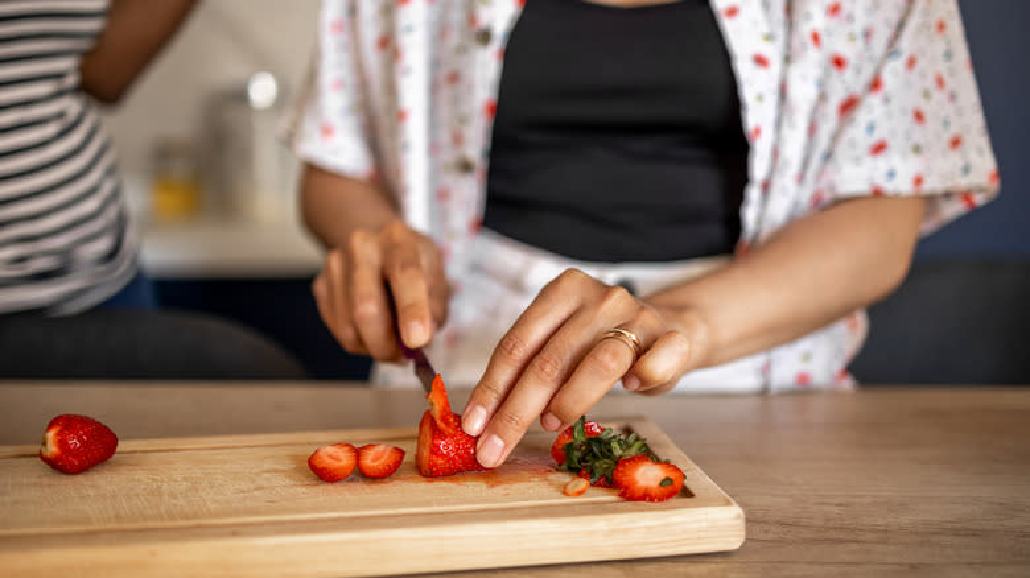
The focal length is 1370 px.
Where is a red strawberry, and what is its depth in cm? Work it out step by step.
Position in the image: (444, 438)
Opposite edges: (433, 379), (449, 474)
Span in the image = √((449 − 433)² + (474 − 379)²) = 96 px
Real span ≈ 5.4 cm
Depth = focal length × real span / span in the image = 1370 × 5.4 / 96 = 77.1 cm
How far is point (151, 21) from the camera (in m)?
1.216
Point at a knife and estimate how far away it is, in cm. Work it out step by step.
Position in the image: (412, 353)
Opposite edges: (387, 287), (431, 389)
Span in the image = √((431 − 387)² + (389 − 287)²) = 111 px
Real span ≈ 7.0 cm
Depth = focal length × real span / span in the image = 1370 × 7.0 / 111 = 86.4 cm
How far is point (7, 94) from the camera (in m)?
1.067
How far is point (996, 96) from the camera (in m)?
1.310
